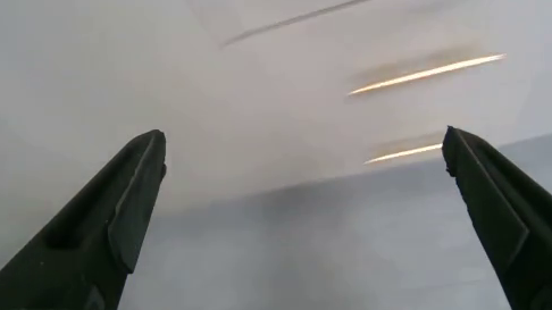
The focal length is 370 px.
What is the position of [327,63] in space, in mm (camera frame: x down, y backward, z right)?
(-116, -463, 65)

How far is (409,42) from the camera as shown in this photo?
0.443 meters

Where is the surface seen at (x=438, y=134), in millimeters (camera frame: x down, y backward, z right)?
(-36, -642, 283)

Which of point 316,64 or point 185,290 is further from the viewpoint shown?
point 185,290

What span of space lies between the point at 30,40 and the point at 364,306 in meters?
0.707

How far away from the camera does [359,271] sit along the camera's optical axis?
0.779 metres

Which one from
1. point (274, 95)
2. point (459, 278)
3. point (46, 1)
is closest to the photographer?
point (46, 1)

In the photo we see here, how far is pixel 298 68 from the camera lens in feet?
1.531

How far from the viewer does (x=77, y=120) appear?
53.0 centimetres

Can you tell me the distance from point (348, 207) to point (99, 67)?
59.1 centimetres

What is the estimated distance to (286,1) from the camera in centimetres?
37.8

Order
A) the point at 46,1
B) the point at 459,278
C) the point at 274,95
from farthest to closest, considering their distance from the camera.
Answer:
1. the point at 459,278
2. the point at 274,95
3. the point at 46,1

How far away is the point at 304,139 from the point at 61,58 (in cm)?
36.4

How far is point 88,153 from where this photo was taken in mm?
613

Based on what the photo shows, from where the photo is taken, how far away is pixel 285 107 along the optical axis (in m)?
0.538

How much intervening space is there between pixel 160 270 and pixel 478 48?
2.764 feet

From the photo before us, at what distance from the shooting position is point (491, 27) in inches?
17.06

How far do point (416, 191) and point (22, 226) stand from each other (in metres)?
0.903

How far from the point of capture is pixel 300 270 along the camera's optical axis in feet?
2.707

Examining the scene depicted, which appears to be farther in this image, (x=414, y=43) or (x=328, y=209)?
(x=328, y=209)

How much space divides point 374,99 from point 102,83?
36.7 cm

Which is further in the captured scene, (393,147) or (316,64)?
(393,147)

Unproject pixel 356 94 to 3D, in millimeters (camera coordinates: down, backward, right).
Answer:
(-85, -522, 113)
